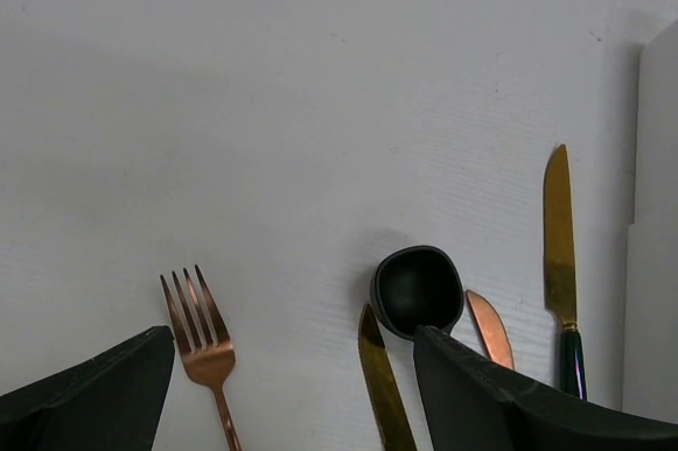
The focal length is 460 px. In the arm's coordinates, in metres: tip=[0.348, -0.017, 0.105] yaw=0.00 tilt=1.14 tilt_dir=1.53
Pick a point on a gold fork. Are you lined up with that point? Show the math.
Gold fork: at (207, 358)
Going straight down, the gripper lands at: (279, 360)
Offset right in the image: about -0.037 m
Offset up in the image: about 0.001 m
Image right, in the arm's axes = (cos(yaw), sin(yaw)) = (cos(0.00), sin(0.00)) = (1.000, 0.000)
Image up, in the arm's axes = (-sin(yaw), cos(yaw)) = (0.000, 1.000)
Move = offset right * image right + offset up * image up = -0.037 * (1.000, 0.000) + 0.001 * (0.000, 1.000) = (-0.037, 0.001) m
New position = tip + move = (0.348, -0.017) + (-0.037, 0.001) = (0.311, -0.016) m
Distance to move = sqrt((-0.037)^2 + 0.001^2) = 0.037 m
Lined up (within 0.02 m)? 0.037 >= 0.02, so no
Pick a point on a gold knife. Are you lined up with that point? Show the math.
Gold knife: at (396, 436)
Going straight down, the gripper lands at: (279, 360)
Offset right in the image: about 0.062 m
Offset up in the image: about -0.039 m
Image right, in the arm's axes = (cos(yaw), sin(yaw)) = (cos(0.00), sin(0.00)) = (1.000, 0.000)
Image up, in the arm's axes = (-sin(yaw), cos(yaw)) = (0.000, 1.000)
Move = offset right * image right + offset up * image up = 0.062 * (1.000, 0.000) + (-0.039) * (0.000, 1.000) = (0.062, -0.039) m
New position = tip + move = (0.348, -0.017) + (0.062, -0.039) = (0.410, -0.056) m
Distance to move = sqrt(0.062^2 + (-0.039)^2) = 0.073 m
Lined up (within 0.02 m)? 0.073 >= 0.02, so no
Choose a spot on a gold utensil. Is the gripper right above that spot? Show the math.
Gold utensil: at (489, 325)
Going straight down, the gripper lands at: (279, 360)
Offset right in the image: about 0.118 m
Offset up in the image: about 0.020 m
Image right, in the arm's axes = (cos(yaw), sin(yaw)) = (cos(0.00), sin(0.00)) = (1.000, 0.000)
Image up, in the arm's axes = (-sin(yaw), cos(yaw)) = (0.000, 1.000)
Move = offset right * image right + offset up * image up = 0.118 * (1.000, 0.000) + 0.020 * (0.000, 1.000) = (0.118, 0.020) m
New position = tip + move = (0.348, -0.017) + (0.118, 0.020) = (0.466, 0.003) m
Distance to move = sqrt(0.118^2 + 0.020^2) = 0.120 m
Lined up (within 0.02 m)? 0.120 >= 0.02, so no
